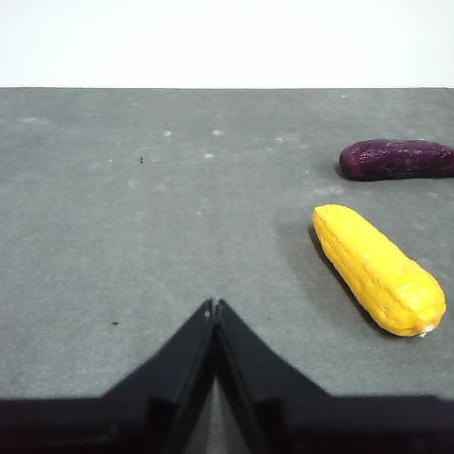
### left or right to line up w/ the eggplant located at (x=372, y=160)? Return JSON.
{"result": "right"}

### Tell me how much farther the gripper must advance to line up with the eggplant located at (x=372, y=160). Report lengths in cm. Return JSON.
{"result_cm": 32.0}

